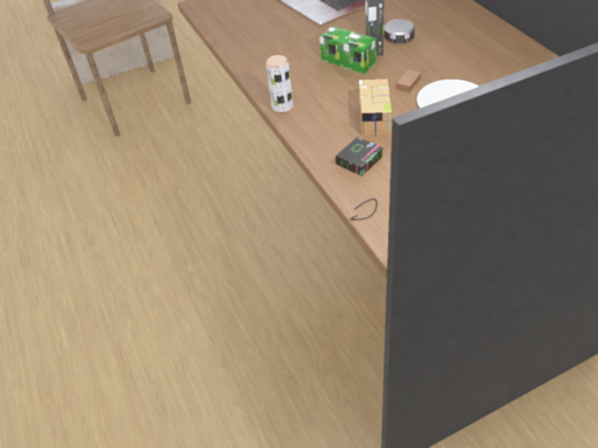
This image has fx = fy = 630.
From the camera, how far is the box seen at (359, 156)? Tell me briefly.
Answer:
The depth of the box seen at (359, 156) is 139 cm.
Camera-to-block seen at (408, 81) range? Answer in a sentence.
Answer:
From the viewpoint of this photo, the block seen at (408, 81) is 160 cm away.
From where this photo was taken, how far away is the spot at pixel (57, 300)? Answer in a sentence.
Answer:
Relative to the camera, the spot at pixel (57, 300) sits at a depth of 232 cm.
